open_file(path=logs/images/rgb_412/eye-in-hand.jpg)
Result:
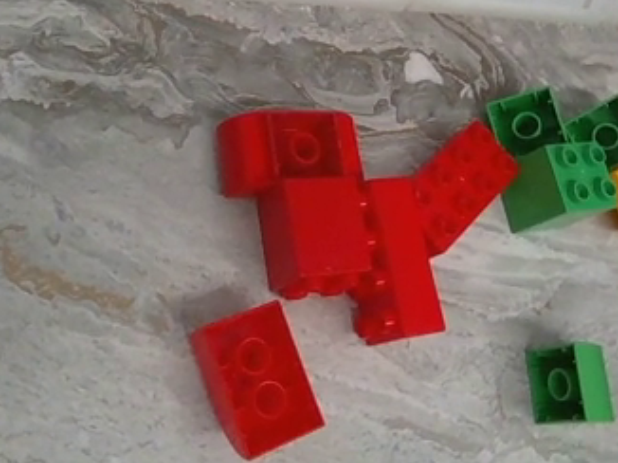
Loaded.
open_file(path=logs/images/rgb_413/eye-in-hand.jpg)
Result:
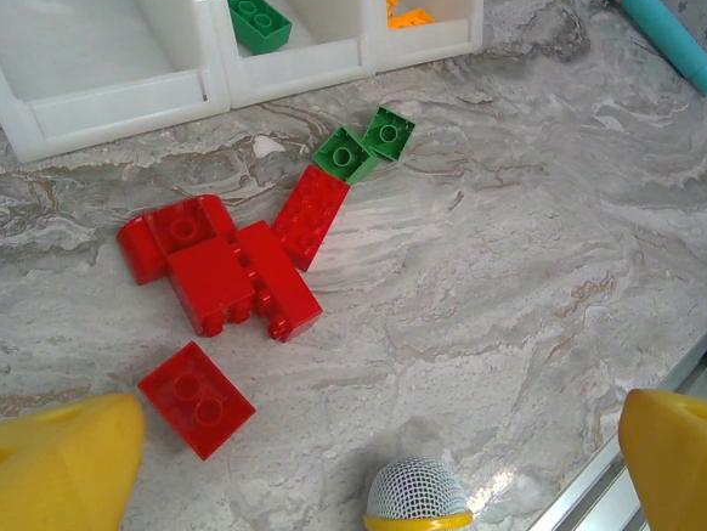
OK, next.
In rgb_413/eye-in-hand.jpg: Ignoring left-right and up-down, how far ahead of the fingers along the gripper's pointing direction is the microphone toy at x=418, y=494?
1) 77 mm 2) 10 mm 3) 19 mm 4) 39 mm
1) 77 mm

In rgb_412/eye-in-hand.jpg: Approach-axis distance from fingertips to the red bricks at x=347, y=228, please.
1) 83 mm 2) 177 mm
2) 177 mm

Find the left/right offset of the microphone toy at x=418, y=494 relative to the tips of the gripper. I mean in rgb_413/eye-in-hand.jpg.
right 19 mm

